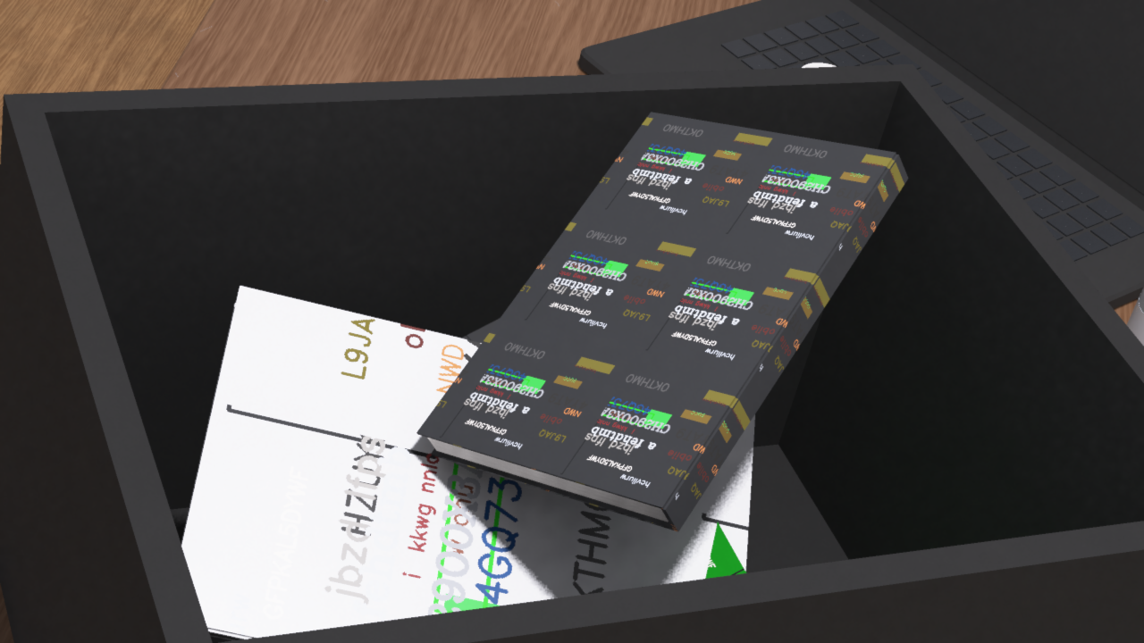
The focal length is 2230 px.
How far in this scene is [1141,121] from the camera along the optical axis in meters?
1.337

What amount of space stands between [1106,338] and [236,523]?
1.112 feet

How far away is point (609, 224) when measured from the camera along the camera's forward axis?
88.4 centimetres

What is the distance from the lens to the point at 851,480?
1.050m

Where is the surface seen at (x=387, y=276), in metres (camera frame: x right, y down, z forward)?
(-0.079, -0.019, 0.952)

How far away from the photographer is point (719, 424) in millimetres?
791

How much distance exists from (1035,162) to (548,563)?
0.620m

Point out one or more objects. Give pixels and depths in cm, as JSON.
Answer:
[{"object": "book", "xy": [664, 314], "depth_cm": 83.8}]

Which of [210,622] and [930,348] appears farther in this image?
[930,348]

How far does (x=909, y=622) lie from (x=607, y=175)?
24.8 centimetres

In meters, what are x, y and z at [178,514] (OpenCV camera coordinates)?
(-0.176, 0.086, 0.995)

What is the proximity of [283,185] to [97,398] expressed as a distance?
20.1 cm

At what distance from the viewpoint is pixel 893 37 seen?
145.0 centimetres

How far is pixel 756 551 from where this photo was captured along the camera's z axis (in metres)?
1.050

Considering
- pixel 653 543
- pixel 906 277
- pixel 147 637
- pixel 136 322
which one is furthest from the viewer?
pixel 906 277

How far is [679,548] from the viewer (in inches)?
34.06

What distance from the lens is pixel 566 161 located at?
3.104 ft

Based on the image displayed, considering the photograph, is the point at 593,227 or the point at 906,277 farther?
the point at 906,277
